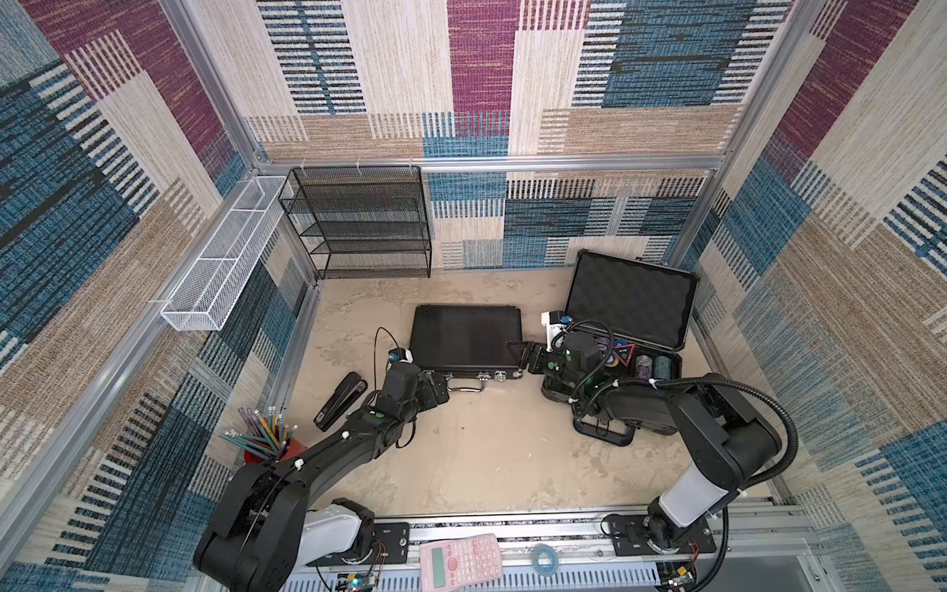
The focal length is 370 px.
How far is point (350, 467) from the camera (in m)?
0.549
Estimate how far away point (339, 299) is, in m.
1.176
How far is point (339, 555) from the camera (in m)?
0.687
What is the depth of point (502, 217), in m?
1.120
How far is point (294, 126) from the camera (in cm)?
88.7
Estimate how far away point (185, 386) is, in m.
0.728
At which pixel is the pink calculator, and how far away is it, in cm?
(454, 565), 71.2 cm
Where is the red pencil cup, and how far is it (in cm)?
(260, 429), 77.1 cm
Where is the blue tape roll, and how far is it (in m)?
(538, 550), 0.731 m
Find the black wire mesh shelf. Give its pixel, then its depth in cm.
(354, 221), 111.8 cm
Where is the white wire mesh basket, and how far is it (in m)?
(205, 296), 0.719 m
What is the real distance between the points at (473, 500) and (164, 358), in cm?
65.8
